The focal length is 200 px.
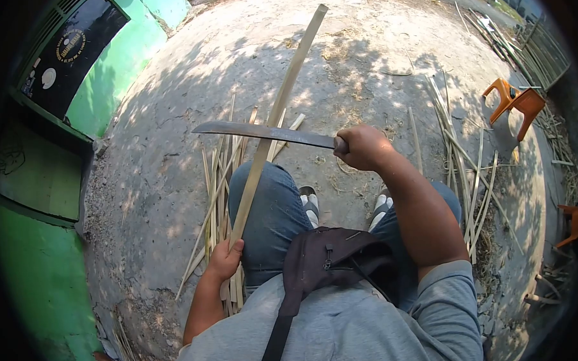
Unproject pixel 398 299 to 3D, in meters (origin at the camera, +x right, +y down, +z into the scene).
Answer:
(0.222, 0.242, 0.303)

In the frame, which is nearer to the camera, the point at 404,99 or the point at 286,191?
the point at 286,191

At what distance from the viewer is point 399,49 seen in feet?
3.146

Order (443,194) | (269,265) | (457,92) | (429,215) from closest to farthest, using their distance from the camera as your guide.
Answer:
(429,215), (443,194), (269,265), (457,92)

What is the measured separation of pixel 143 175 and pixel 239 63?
952mm

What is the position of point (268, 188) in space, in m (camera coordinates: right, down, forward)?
(-0.043, 0.017, 0.413)

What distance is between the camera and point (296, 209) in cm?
43.9

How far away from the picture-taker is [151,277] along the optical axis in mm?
779

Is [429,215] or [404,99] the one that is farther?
[404,99]

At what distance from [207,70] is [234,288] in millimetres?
1375

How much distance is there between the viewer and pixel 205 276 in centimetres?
35.9

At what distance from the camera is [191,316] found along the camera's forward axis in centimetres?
31.9

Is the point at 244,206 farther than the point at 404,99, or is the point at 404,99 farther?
the point at 404,99

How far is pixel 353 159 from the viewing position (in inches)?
14.08

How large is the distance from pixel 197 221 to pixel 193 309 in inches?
21.25

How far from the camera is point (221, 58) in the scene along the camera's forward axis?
3.926 ft

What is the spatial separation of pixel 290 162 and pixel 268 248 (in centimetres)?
49.9

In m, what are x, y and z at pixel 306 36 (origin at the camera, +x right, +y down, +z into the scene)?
(0.034, -0.319, 0.350)

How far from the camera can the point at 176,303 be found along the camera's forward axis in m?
0.734

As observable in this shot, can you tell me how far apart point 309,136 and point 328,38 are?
1167 mm

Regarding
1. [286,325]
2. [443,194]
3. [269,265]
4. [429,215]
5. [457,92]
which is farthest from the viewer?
[457,92]

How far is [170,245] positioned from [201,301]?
612 millimetres

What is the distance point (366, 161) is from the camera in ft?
1.115
